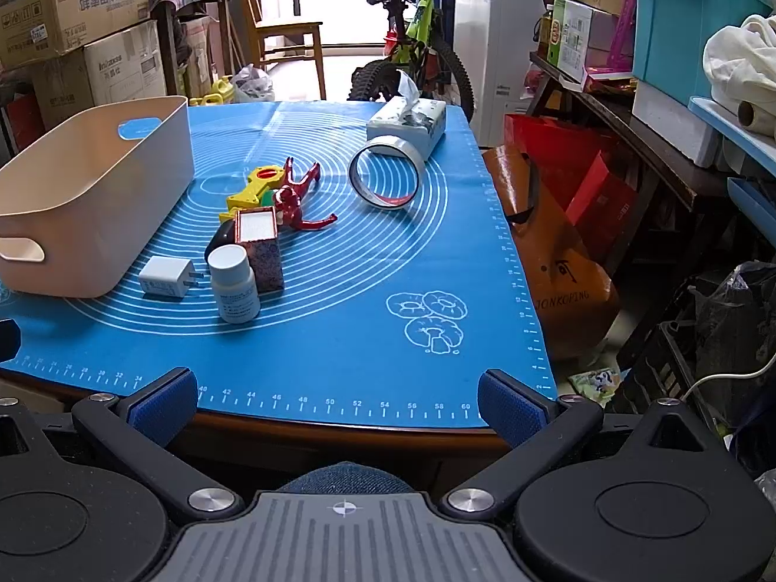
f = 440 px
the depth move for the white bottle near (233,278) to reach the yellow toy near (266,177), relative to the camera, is farther
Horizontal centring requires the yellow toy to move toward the right.
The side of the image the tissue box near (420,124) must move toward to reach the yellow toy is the left.
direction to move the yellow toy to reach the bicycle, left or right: right
